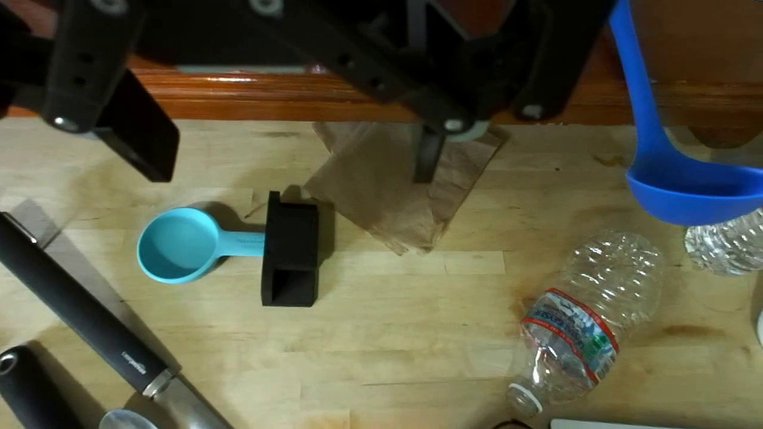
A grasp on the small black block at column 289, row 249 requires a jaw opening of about 4.6 cm.
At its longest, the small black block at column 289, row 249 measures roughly 9.2 cm.
